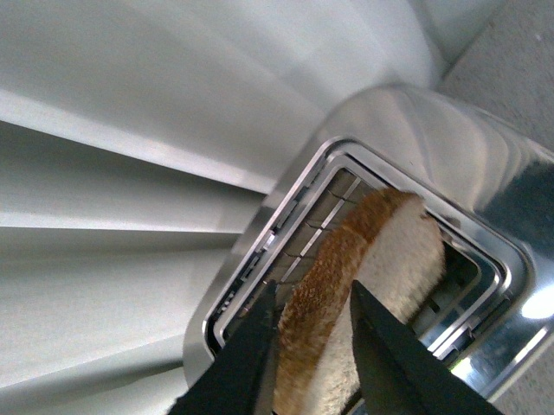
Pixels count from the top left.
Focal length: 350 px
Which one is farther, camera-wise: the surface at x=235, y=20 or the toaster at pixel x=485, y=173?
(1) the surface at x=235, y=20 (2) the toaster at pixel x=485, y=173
1
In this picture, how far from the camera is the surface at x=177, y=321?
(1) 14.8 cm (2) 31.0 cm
2
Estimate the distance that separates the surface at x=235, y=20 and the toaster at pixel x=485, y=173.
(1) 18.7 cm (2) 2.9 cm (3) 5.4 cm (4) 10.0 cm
1
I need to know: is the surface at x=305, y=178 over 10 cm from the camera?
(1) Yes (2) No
1
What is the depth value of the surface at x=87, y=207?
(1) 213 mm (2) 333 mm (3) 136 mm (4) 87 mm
1
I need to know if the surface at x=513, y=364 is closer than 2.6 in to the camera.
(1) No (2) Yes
1
